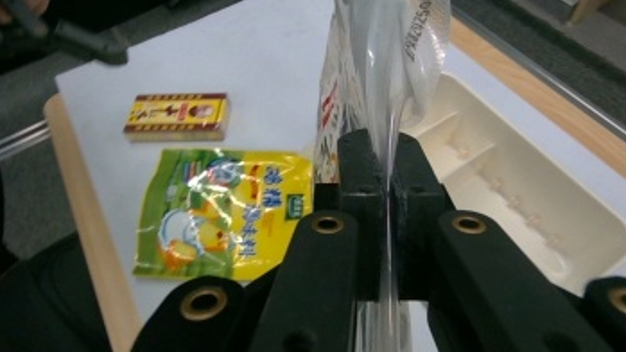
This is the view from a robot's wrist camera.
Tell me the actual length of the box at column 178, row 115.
4.9 inches.
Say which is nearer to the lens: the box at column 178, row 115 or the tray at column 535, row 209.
The tray.
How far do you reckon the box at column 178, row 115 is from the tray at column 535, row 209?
16.3 inches.
